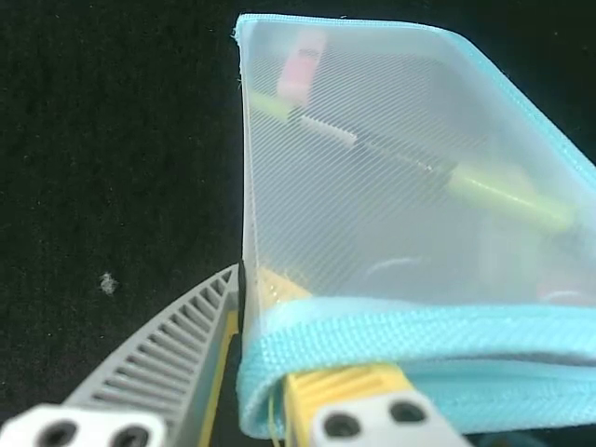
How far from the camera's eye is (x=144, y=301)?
24.6 centimetres

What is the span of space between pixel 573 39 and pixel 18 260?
1.234ft

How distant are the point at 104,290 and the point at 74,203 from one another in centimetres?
5.3

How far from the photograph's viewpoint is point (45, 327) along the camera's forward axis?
244mm

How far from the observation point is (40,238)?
245 mm

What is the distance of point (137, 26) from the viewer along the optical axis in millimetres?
254

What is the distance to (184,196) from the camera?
0.250 meters

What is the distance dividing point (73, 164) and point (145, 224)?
0.178 ft

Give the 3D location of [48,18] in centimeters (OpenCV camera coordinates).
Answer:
(-14.3, -11.9, 25.3)

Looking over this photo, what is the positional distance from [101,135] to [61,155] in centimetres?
2.6

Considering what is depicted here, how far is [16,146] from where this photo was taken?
246 mm

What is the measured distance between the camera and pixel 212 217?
0.251 m

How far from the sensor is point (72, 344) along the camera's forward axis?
0.244 metres

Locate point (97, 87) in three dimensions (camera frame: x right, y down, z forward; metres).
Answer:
(-0.112, -0.077, 0.249)
